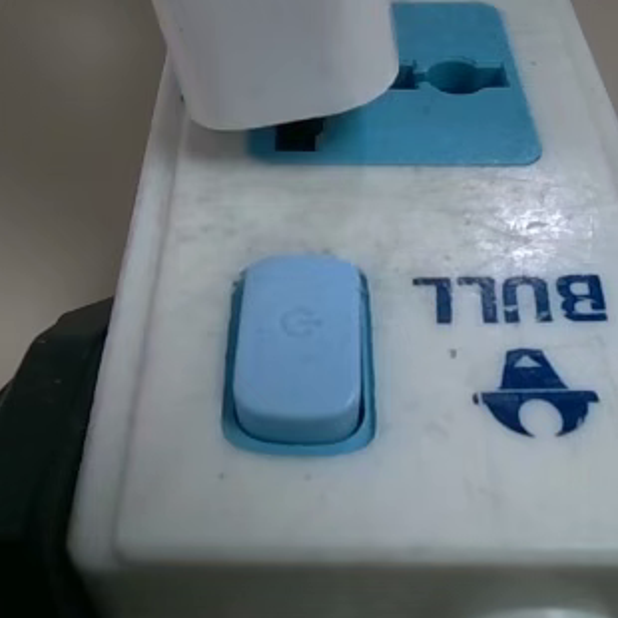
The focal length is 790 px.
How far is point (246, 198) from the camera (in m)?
0.082
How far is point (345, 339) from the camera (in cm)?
6.8
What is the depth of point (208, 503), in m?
0.062
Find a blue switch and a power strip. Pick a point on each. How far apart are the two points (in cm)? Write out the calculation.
Blue switch: at (300, 391), depth ~ 6.5 cm
Power strip: at (549, 497), depth ~ 6.2 cm
Offset across the image ~ 2.1 cm
Depth offset = 6.5 - 6.2 = 0.3 cm
Distance = sqrt(offset across the image**2 + depth offset**2) = sqrt(2.1**2 + 0.3**2) = 2.1 cm
